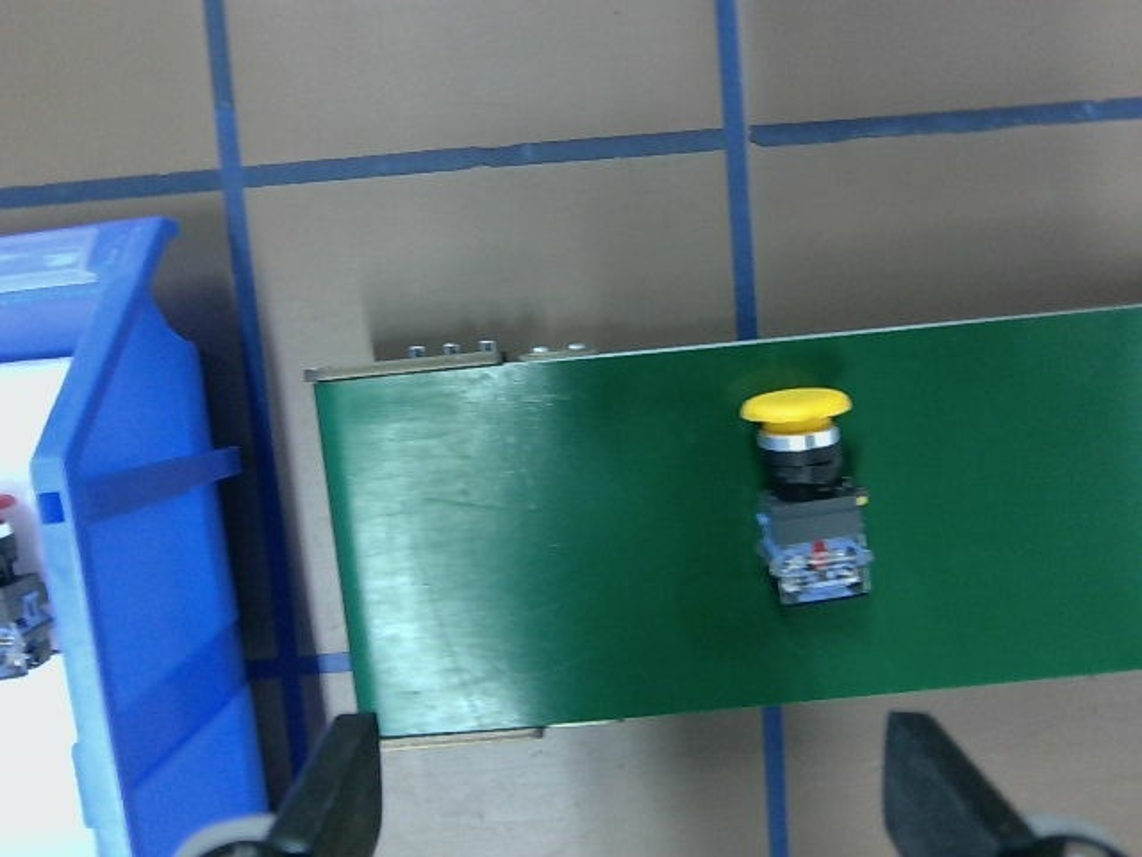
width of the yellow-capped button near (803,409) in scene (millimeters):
18
